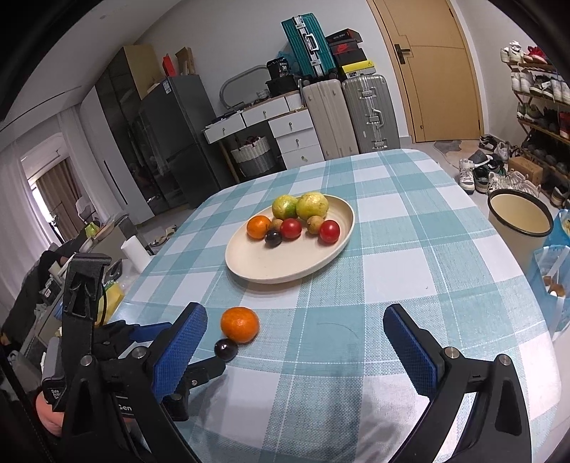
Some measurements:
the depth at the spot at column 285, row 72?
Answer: About 132.6 cm from the camera.
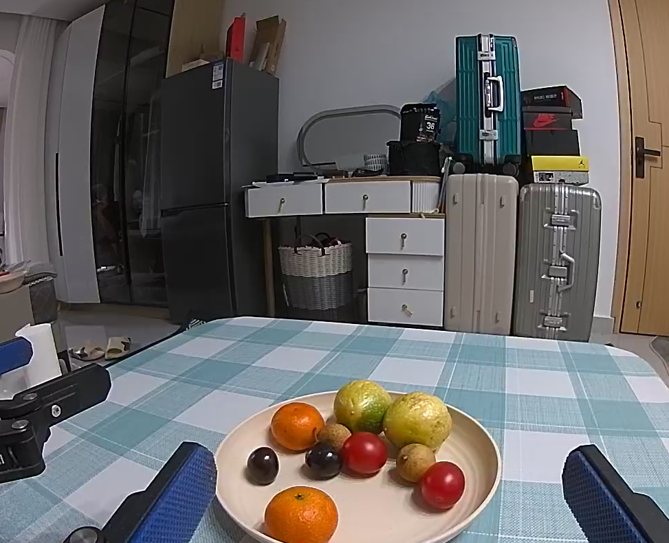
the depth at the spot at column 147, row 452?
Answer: About 31.3 cm from the camera.
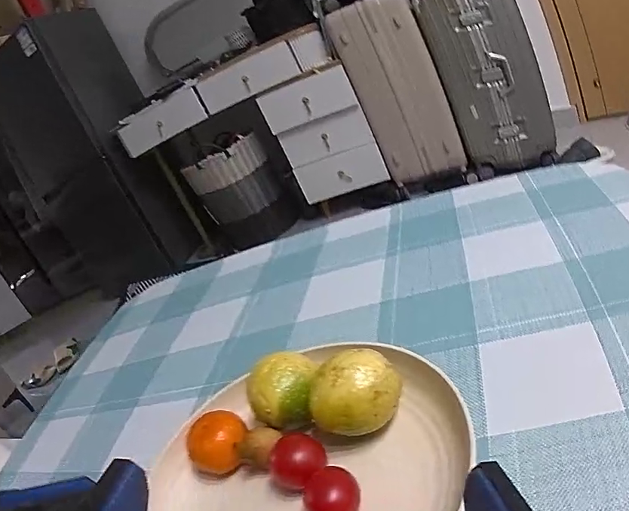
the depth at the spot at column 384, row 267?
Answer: About 41.7 cm from the camera.
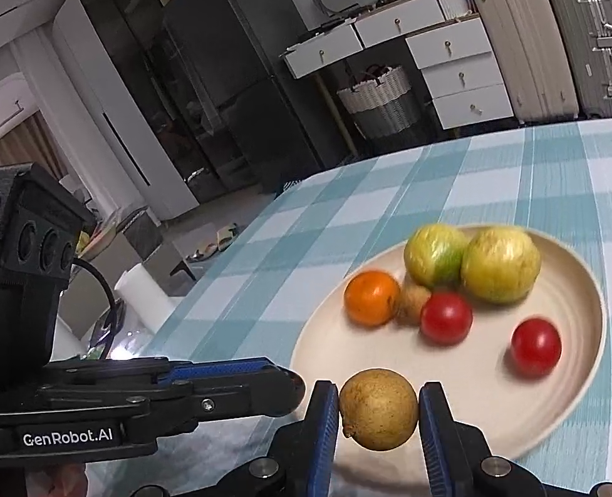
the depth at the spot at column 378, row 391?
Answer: About 11.1 cm from the camera.
